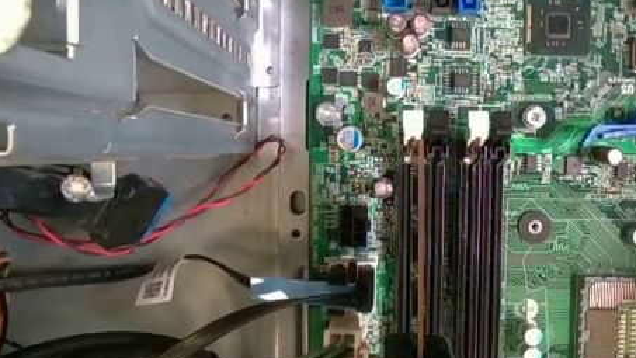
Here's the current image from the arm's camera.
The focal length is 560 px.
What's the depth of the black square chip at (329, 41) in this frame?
19.2 centimeters.
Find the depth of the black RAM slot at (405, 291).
19.2 centimeters.
